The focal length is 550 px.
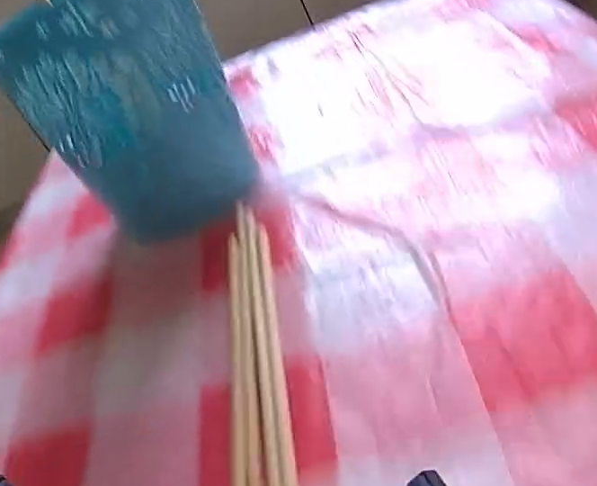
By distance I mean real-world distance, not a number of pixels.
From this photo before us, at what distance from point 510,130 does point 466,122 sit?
1.15 inches

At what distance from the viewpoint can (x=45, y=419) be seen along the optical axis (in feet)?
0.808

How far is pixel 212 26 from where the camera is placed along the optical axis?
112.5cm

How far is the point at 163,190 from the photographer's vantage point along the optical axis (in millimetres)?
307

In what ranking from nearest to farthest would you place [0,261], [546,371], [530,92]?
[546,371]
[530,92]
[0,261]

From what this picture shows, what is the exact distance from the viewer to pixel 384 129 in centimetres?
33.7

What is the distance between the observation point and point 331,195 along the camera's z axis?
0.305 meters

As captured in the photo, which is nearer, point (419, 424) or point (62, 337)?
point (419, 424)

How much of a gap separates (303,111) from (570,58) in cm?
19.3

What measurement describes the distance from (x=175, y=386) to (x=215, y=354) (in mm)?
23

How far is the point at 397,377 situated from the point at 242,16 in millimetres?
1063

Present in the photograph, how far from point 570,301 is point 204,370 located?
15.9 cm

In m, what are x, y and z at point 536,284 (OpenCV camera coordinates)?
(0.097, 0.014, 0.210)

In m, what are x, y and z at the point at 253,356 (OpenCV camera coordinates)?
(-0.019, 0.049, 0.234)

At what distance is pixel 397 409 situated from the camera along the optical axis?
190 mm

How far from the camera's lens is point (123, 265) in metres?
0.327

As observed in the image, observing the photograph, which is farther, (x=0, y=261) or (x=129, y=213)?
(x=0, y=261)

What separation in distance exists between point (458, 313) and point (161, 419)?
133mm

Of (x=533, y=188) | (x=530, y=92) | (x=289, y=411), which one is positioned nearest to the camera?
(x=289, y=411)

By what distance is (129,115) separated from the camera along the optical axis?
10.72 inches

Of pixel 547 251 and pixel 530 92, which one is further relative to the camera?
pixel 530 92

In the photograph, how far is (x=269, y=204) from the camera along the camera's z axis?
320 millimetres

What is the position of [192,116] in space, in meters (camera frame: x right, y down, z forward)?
(-0.056, -0.070, 0.294)
